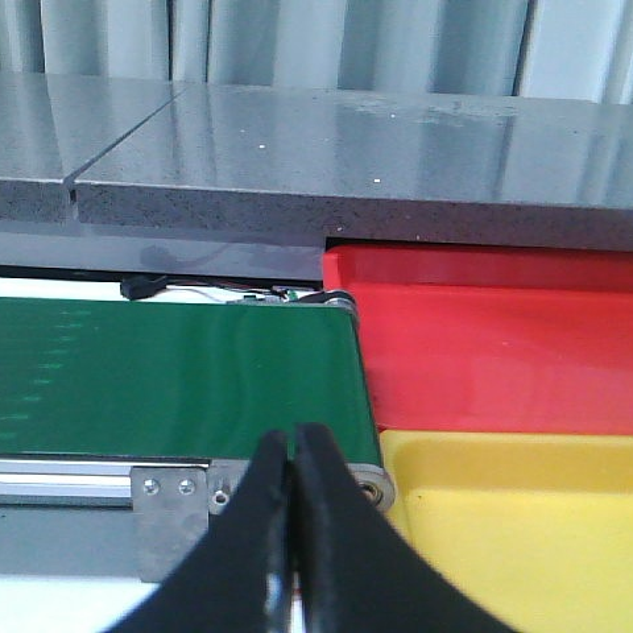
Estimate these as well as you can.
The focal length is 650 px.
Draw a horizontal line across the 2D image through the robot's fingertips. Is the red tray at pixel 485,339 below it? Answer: No
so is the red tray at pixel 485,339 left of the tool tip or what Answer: No
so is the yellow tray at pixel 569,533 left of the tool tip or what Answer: No
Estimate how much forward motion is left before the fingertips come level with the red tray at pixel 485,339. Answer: About 37.2cm
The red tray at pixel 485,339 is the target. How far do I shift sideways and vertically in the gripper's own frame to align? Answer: Right 15.0cm, down 13.7cm
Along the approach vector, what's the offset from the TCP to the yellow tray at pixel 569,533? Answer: About 17.9cm
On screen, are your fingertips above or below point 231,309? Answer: Below
